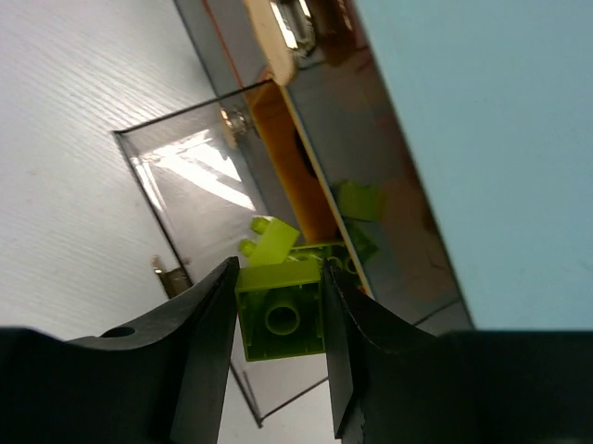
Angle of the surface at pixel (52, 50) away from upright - 90°
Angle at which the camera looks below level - 73°
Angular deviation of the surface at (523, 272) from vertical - 89°
